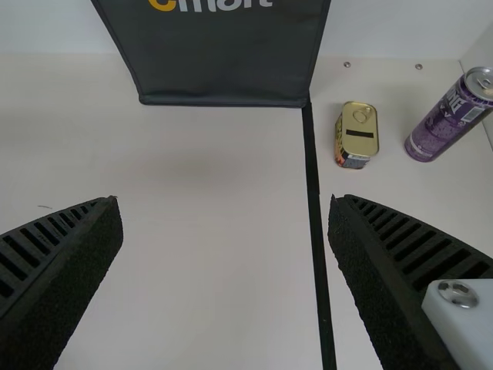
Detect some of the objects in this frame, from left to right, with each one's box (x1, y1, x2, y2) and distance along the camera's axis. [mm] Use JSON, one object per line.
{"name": "black emart bag", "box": [92, 0, 330, 107], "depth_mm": 437}
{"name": "gold rectangular tin can", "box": [335, 102, 379, 169], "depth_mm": 463}
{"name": "purple beverage can", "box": [404, 67, 493, 162], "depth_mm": 368}

